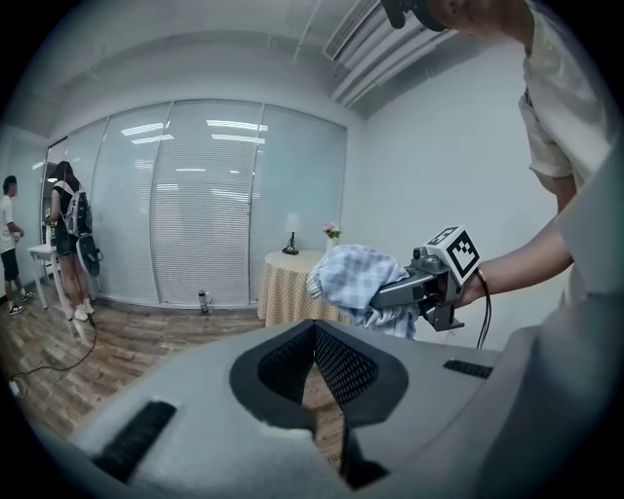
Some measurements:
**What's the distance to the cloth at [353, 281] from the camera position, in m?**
I'd estimate 0.183 meters.

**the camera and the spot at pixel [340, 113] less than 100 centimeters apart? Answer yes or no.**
no

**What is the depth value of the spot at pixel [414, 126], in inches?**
Around 39.6 inches.

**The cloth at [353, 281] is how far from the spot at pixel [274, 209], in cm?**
Looks like 148.0 centimeters.

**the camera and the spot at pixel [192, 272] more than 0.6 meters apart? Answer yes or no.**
yes

